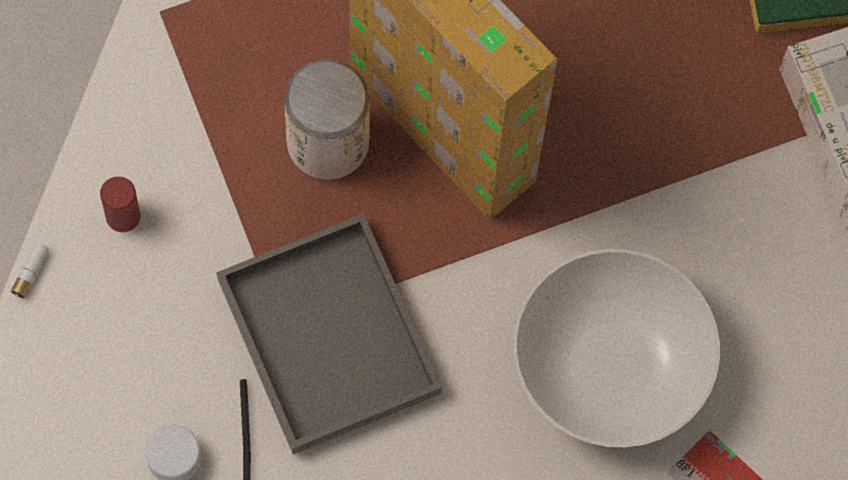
From the viewpoint of this photo, the cylinder located at (x=120, y=204) is 2.45m away.
From the viewpoint of this photo, the can located at (x=327, y=119) is 2.42m away.
The distance between the lens and the box located at (x=459, y=87) is 2.32m.
A straight line from the can located at (x=327, y=119) to the surface at (x=434, y=48) would be 0.16m long.
The image puts the surface at (x=703, y=364) at a depth of 2.44m.
